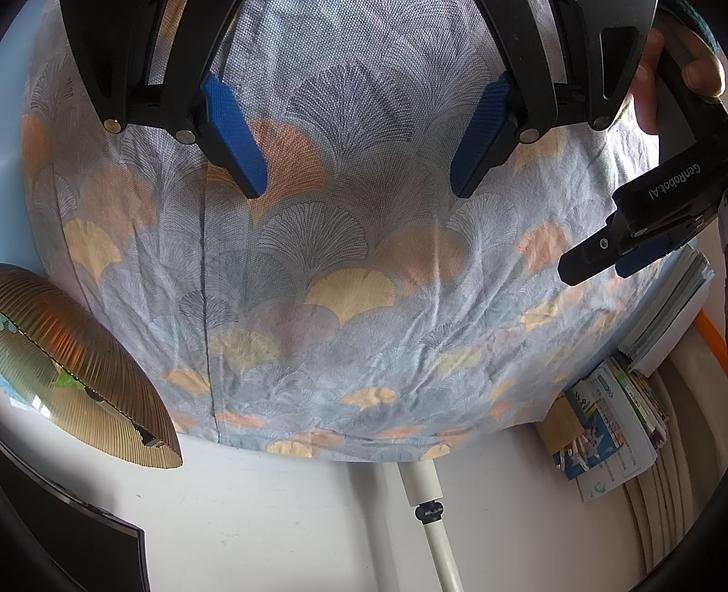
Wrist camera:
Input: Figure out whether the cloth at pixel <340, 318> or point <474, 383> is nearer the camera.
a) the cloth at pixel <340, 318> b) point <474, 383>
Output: a
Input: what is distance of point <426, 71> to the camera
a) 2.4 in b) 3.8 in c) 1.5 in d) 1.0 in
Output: b
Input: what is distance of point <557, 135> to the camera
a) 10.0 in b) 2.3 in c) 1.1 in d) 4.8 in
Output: d
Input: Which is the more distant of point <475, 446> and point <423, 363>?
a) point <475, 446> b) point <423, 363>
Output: a
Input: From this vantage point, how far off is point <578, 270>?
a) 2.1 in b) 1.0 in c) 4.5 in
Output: c
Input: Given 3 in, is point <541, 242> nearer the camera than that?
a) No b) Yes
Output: a
